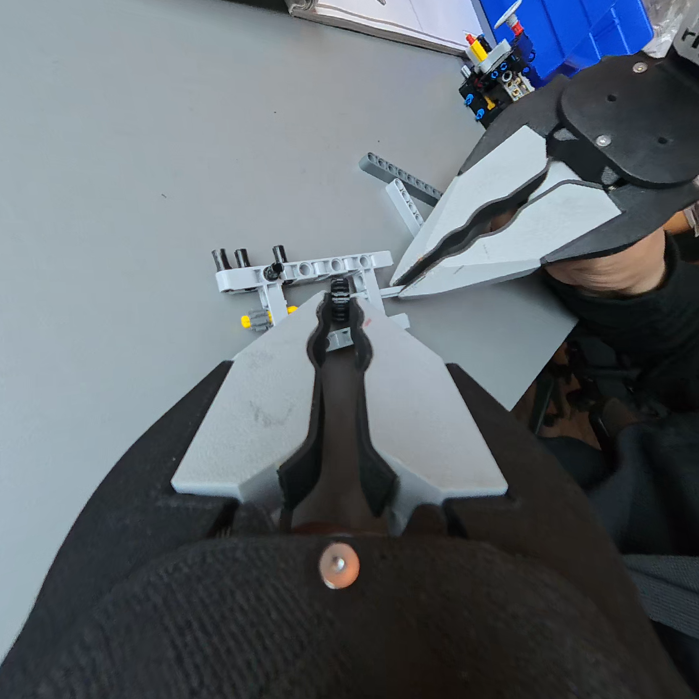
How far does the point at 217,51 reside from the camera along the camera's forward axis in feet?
0.488

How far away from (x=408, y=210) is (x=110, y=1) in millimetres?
161

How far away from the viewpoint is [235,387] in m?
0.086

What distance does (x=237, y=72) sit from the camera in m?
0.154

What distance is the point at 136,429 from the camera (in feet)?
0.356

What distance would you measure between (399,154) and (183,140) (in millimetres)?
141

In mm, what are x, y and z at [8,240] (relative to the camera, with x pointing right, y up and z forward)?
(-101, 32, 96)

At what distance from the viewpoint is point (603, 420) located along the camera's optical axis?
1.296 ft

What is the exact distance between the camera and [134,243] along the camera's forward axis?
0.381ft

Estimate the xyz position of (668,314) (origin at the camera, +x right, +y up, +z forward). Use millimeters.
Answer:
(253, 29, 275)

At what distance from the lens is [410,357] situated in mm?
97

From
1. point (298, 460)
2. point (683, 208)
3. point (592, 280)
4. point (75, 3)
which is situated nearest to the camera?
point (298, 460)

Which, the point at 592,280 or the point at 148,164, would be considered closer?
the point at 148,164

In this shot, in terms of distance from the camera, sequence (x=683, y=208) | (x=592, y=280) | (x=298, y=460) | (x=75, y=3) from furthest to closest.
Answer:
(x=592, y=280) → (x=683, y=208) → (x=75, y=3) → (x=298, y=460)

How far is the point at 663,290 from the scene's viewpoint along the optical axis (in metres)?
0.239

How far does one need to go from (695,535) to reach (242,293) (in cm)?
25.0

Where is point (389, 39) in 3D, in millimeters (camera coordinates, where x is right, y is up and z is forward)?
(29, 231, 239)

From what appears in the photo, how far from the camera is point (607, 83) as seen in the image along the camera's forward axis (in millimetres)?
155

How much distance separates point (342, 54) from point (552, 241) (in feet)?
0.574

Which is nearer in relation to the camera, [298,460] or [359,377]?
[298,460]

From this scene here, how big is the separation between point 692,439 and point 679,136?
0.175 m

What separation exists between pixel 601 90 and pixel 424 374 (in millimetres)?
173

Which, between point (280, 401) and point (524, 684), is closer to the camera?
point (524, 684)
